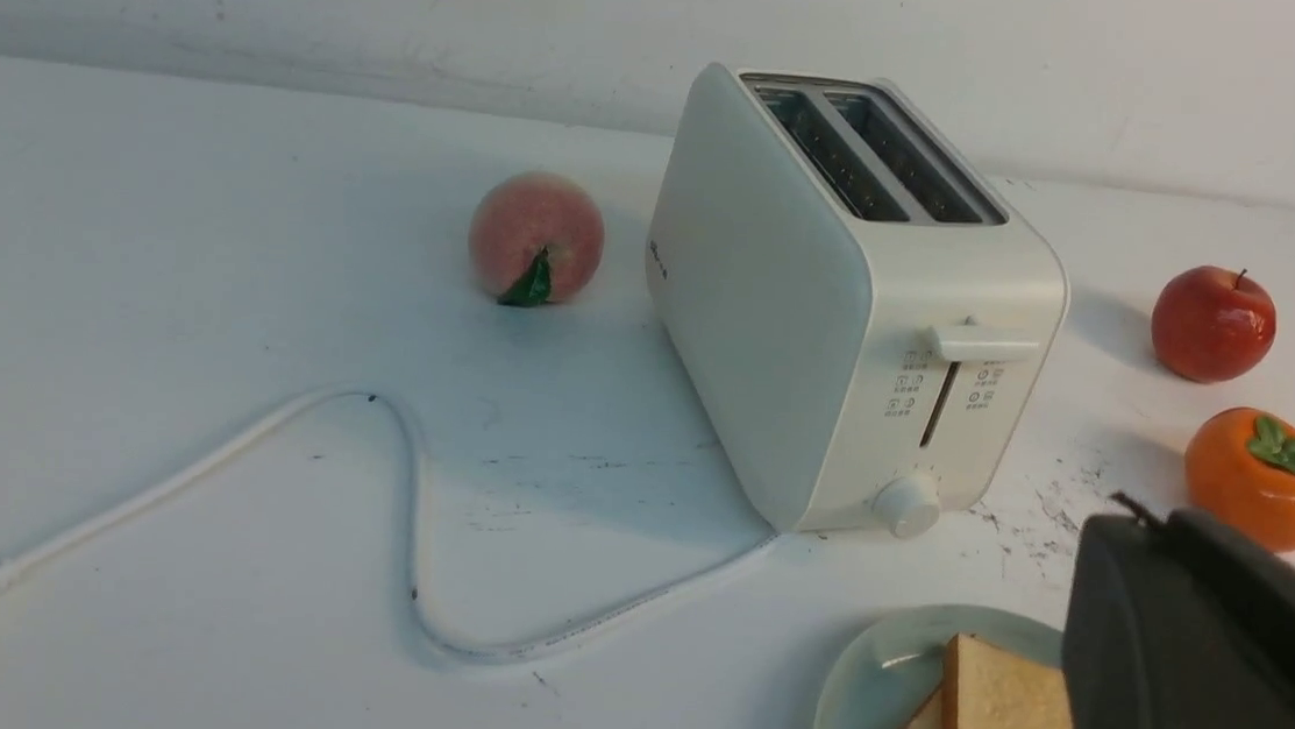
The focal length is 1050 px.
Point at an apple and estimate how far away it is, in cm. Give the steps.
Pixel: (1212, 311)
Opposite edges: (1213, 267), (1213, 381)
Span in pixels = 381 − 267 = 114 px
Real span ≈ 7.8 cm
Depth = focal length × real span ÷ span in pixels = 1050 × 7.8 ÷ 114 = 71.8 cm
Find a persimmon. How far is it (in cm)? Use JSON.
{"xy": [1259, 471], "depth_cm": 58.1}
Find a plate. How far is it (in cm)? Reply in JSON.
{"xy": [881, 684], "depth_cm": 45.6}
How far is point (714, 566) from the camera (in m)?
0.49
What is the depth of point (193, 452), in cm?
46.7
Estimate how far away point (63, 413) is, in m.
0.46
